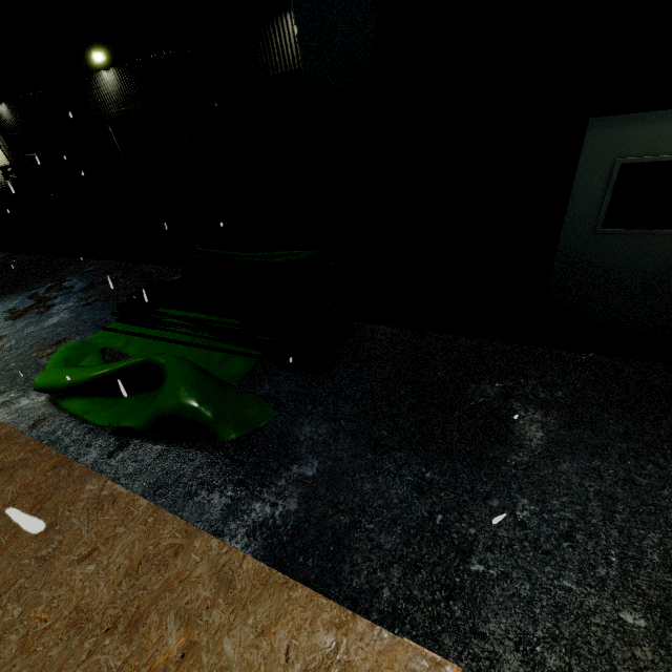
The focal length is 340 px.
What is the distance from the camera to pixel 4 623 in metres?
1.28

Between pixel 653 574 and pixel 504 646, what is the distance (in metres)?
1.25

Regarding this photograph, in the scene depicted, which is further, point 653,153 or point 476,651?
point 653,153

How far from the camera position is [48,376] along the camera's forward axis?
4953 mm

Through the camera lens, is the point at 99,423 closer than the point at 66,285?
Yes

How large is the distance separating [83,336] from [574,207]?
8434 mm

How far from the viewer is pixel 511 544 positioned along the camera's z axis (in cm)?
275

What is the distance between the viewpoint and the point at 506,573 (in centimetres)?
260

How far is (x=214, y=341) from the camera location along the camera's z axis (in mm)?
5660

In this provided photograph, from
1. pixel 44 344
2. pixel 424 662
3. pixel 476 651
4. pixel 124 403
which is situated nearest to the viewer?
pixel 424 662

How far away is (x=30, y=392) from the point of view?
5.47 metres

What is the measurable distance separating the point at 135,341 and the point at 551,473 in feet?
21.4

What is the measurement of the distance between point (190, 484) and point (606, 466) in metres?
4.15

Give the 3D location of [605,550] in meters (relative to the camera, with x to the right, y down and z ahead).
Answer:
(2.10, 1.68, 2.62)

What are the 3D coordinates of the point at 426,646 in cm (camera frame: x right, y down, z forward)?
(63, 216, 234)

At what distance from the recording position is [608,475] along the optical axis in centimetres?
307

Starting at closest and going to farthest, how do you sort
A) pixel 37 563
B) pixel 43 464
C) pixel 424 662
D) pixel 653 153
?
pixel 424 662 < pixel 37 563 < pixel 43 464 < pixel 653 153

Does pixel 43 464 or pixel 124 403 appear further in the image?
pixel 124 403

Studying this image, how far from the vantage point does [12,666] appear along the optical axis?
1168 millimetres

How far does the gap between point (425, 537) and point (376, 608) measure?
0.67 m

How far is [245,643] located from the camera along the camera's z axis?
3.68ft

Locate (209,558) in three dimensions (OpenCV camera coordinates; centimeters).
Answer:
(-51, 90, 135)

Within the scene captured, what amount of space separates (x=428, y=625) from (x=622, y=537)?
1.70 m
